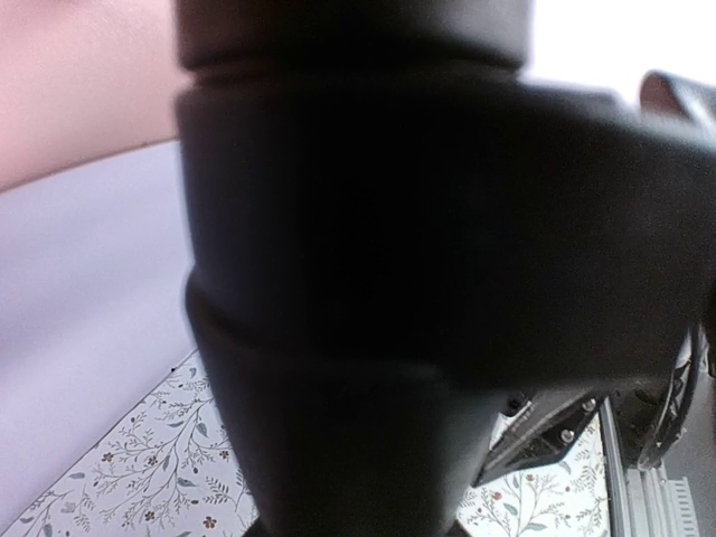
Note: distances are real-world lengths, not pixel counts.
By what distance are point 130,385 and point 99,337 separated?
0.360 feet

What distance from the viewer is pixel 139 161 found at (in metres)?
0.494

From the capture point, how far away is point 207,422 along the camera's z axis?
50.7 cm

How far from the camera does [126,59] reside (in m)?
0.422

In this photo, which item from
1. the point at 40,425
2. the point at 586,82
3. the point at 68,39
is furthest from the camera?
the point at 586,82

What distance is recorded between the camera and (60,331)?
396 millimetres

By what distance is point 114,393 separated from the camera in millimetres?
491

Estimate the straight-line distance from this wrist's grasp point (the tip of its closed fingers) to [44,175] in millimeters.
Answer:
480

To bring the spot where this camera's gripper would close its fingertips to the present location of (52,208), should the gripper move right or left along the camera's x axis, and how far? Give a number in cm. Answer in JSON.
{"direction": "left", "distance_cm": 37.5}

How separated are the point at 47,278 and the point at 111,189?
0.153 metres

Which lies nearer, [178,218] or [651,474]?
[651,474]

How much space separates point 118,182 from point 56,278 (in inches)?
6.32

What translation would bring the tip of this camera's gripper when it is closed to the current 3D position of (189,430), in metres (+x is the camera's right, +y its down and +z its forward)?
(-0.243, 0.194, 0.396)

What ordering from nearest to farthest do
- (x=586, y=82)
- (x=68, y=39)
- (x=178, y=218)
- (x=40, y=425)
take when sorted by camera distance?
1. (x=68, y=39)
2. (x=40, y=425)
3. (x=586, y=82)
4. (x=178, y=218)

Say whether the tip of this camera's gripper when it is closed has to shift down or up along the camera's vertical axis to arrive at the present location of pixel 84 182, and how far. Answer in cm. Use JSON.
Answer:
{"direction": "up", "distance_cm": 15.7}

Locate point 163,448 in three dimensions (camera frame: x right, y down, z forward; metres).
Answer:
(-0.271, 0.263, 0.453)

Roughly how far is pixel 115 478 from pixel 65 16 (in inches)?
23.81

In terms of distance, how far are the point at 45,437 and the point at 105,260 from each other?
27.1cm

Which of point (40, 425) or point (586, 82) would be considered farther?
point (586, 82)

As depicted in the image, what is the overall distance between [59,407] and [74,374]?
0.178 feet

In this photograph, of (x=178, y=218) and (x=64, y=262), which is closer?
(x=64, y=262)

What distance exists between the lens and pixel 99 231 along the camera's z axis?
44.4 cm

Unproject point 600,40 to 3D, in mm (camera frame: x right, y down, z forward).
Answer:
(385, -349, 443)

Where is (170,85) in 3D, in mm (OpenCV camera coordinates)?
(-294, -284, 516)

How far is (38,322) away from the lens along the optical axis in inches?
14.25

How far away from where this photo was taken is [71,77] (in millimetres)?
347

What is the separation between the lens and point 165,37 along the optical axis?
1.559 ft
